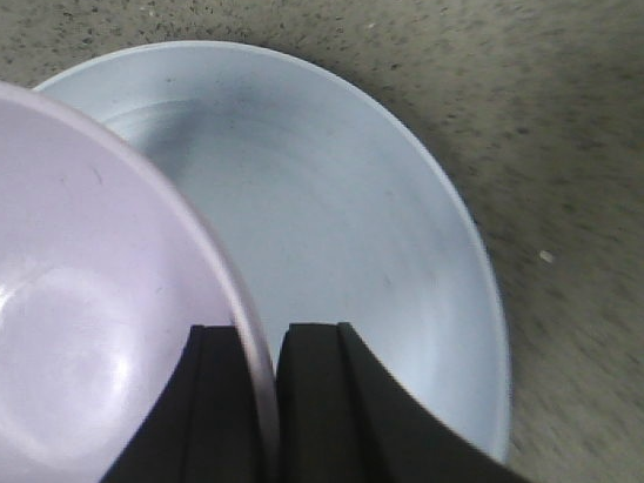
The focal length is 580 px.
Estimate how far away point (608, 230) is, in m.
0.220
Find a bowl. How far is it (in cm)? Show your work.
Position in the image: (342, 225)
Endpoints: (166, 43), (508, 434)
Apparent size = √((508 − 166)² + (434 − 43)²) = 519 px
Physical size ≈ 17.9 cm
Distance from the camera = focal length × physical size ÷ apparent size = 580 × 17.9 ÷ 519 = 20.0 cm
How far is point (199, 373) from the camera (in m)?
0.098
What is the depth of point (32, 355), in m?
0.156
